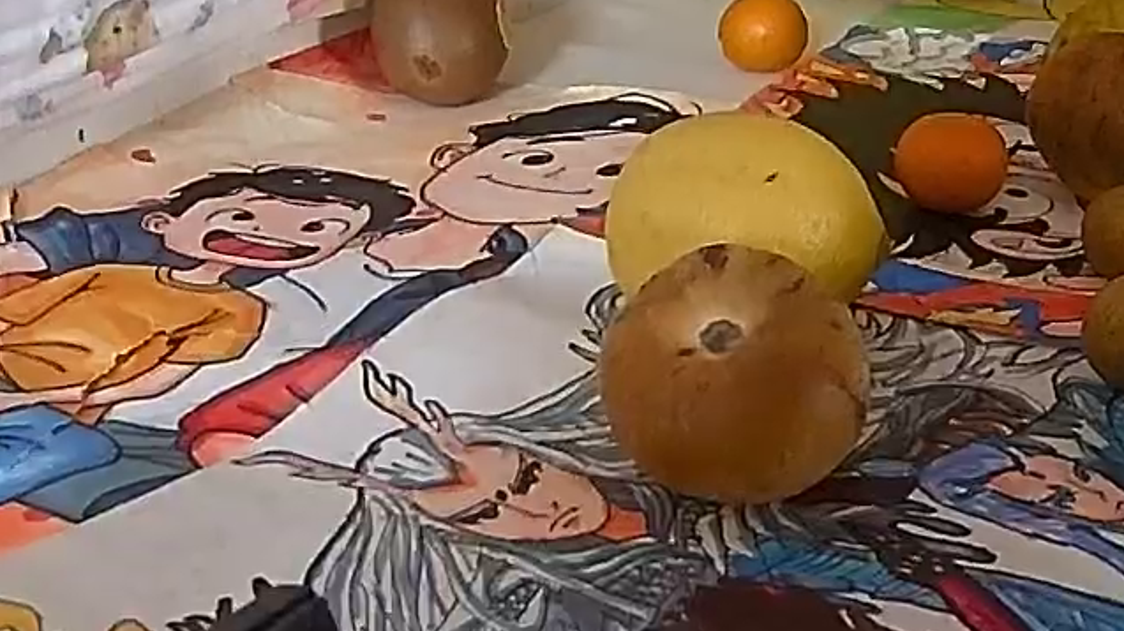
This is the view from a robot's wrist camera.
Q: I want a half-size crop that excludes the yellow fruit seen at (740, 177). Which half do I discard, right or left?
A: Right
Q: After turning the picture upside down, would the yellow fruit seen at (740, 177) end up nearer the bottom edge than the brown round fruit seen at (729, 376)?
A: Yes
